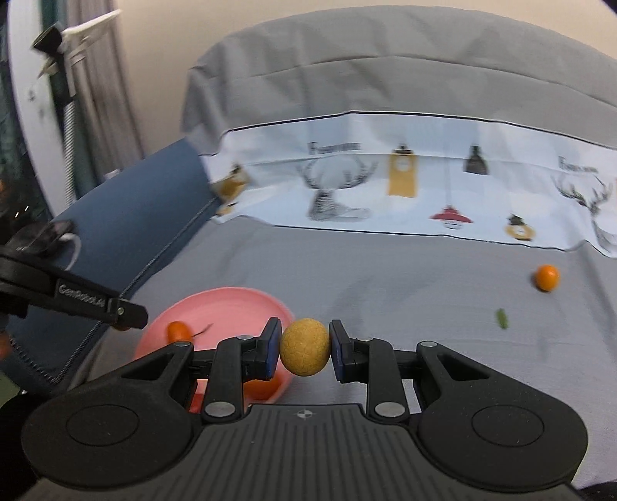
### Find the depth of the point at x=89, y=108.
Estimated at 57.3 cm.

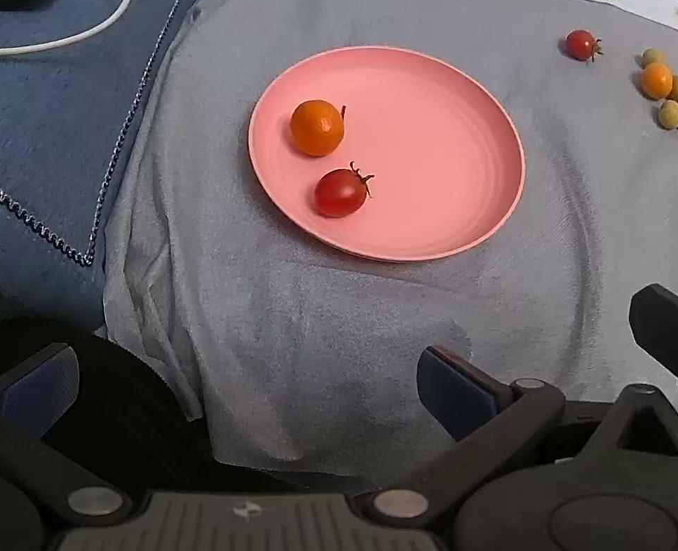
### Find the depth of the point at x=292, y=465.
Estimated at 29.2 cm.

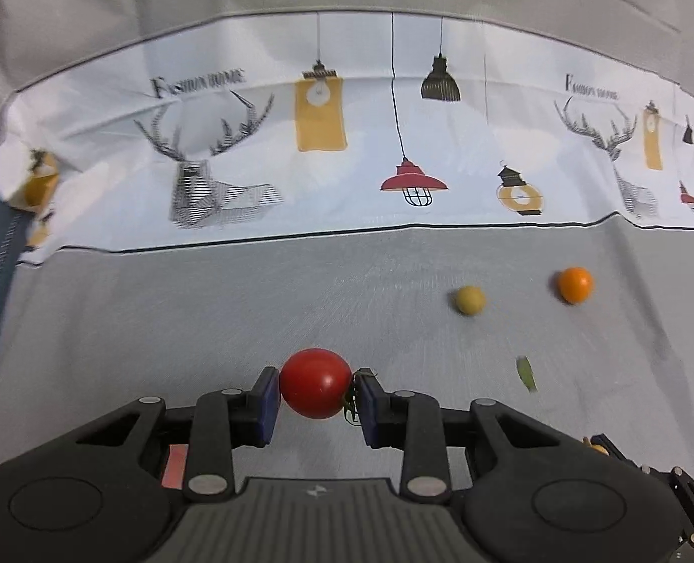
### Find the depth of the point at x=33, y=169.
Estimated at 30.7 cm.

